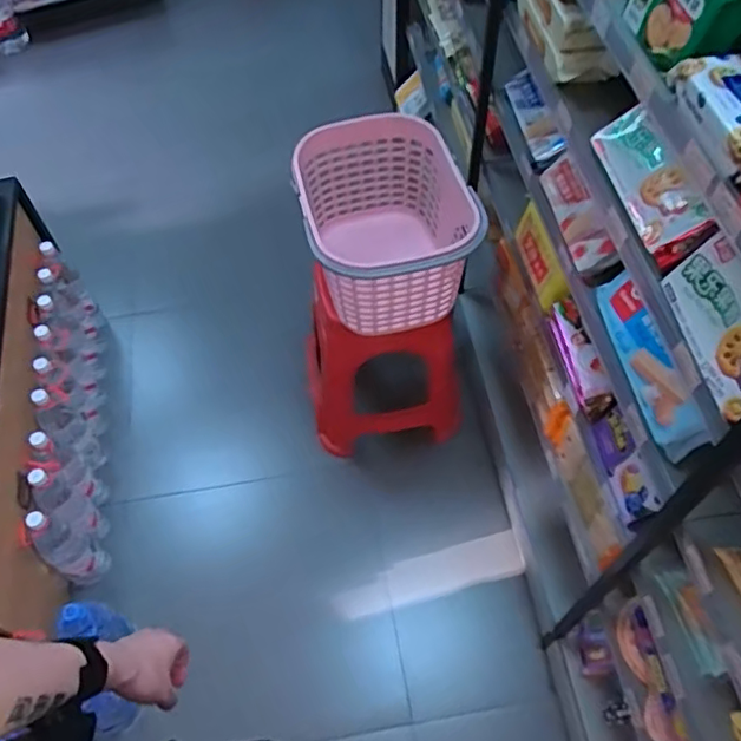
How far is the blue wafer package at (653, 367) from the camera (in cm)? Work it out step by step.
Endpoints: (605, 283), (690, 452)
Real span ≈ 25.6 cm
Span in pixels = √((690 − 605)² + (452 − 283)²) = 189 px
Focal length ≈ 670 px
Distance = focal length × real span / span in pixels = 670 × 25.6 / 189 = 90.8 cm
